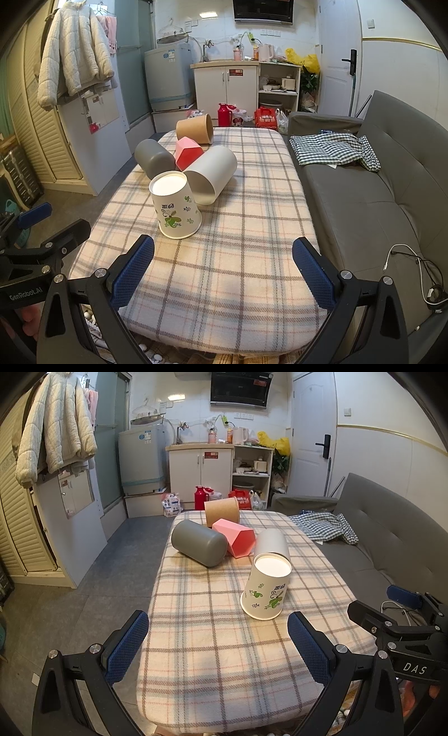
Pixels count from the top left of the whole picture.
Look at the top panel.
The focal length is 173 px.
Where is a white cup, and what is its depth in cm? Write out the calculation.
Location: (213, 174)
Edge pixels: (197, 158), (224, 188)
Span in the image = √((224 - 197)² + (188 - 158)²) = 40 px
Real span ≈ 6.7 cm
Depth = focal length × real span / span in the image = 173 × 6.7 / 40 = 29.0 cm
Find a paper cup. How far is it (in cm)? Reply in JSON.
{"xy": [176, 205], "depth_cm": 21.5}
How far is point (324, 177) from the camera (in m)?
0.678
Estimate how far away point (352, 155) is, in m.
0.708
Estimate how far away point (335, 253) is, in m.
0.424
